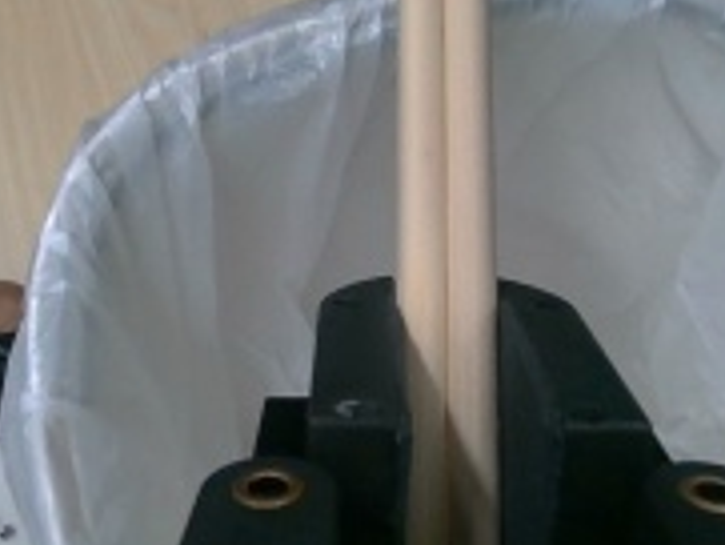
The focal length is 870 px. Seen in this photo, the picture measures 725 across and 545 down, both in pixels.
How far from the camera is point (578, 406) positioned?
76 millimetres

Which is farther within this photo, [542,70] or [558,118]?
[558,118]

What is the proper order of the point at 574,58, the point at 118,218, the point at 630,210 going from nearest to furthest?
the point at 118,218
the point at 574,58
the point at 630,210

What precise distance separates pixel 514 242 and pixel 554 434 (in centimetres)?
28.5

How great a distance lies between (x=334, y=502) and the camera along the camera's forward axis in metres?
0.069

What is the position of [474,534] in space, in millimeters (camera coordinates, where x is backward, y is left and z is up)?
(-91, -12, -28)

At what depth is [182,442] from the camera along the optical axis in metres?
0.244

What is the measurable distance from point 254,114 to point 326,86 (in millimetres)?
19

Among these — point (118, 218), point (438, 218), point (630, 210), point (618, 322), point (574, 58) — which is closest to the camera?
point (438, 218)

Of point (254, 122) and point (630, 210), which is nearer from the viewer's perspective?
point (254, 122)

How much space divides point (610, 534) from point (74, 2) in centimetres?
50.6

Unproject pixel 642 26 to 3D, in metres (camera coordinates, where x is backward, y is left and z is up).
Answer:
(-0.224, -0.072, 0.063)

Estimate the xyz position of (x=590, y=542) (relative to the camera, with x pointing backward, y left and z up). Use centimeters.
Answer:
(-7.5, -2.0, -2.3)

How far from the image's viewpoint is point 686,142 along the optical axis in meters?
0.263

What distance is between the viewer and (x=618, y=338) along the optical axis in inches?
13.12

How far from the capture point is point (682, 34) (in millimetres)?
224

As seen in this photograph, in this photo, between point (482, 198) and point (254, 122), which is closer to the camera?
point (482, 198)

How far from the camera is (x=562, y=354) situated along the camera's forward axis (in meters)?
0.087

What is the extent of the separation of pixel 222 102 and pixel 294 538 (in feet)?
0.518

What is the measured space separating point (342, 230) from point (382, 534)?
0.673 feet

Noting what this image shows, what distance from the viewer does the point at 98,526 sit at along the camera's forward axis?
172mm

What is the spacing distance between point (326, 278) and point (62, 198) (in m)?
0.115

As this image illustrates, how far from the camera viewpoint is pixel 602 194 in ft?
1.026
